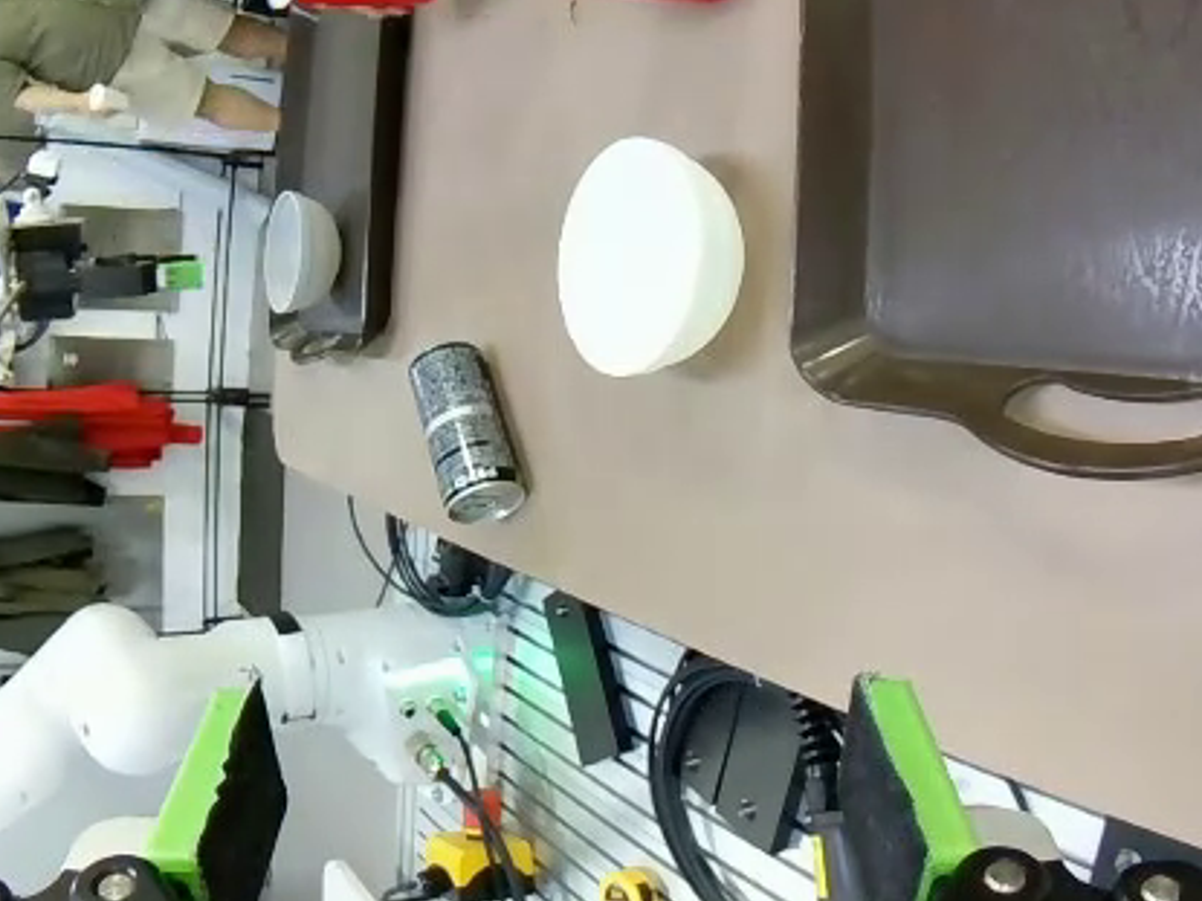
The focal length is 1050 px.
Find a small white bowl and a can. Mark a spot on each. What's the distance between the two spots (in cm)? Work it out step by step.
Small white bowl: pixel (650, 262), depth ≈ 46.7 cm
Can: pixel (456, 401), depth ≈ 66.4 cm
Gap in the image plane ≈ 11.8 cm
Depth gap = 66.4 − 46.7 = 19.7 cm
Distance = √(gap in the image plane² + depth gap²) = √(11.8² + 19.7²) = 23.0 cm
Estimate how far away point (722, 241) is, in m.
0.46
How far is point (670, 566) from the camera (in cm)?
53.1
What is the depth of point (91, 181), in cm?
340.7
